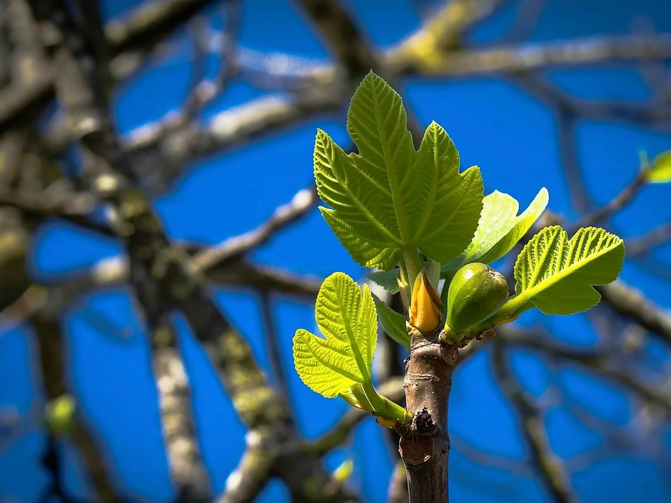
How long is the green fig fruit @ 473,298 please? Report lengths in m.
0.017 m
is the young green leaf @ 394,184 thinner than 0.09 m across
Yep
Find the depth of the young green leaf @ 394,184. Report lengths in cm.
21.1 cm
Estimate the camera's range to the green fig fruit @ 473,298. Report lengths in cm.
20.5 cm
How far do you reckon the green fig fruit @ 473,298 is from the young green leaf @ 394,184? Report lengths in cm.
3.0 cm
